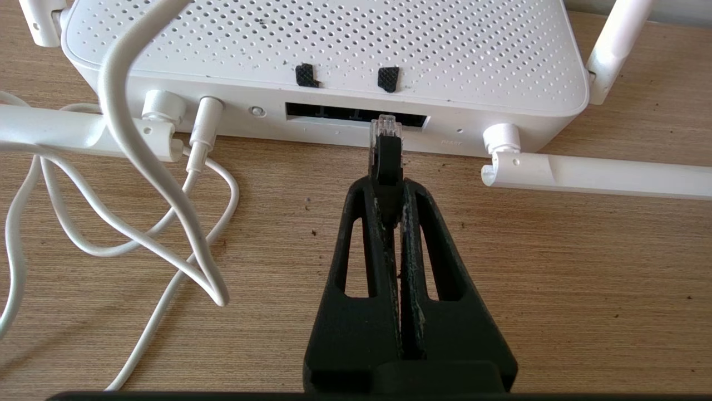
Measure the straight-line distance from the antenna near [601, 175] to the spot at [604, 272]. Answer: 42 millimeters
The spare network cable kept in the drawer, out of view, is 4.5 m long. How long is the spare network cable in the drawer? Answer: 4.5 m
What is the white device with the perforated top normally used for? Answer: Providing a wireless internet connection
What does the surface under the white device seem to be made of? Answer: It seems to be made of wood or a wood-look laminate.
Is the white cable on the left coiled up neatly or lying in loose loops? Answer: It is lying in loose loops.
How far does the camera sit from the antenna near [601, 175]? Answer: 141 millimeters
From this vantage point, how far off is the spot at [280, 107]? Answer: 138 millimeters
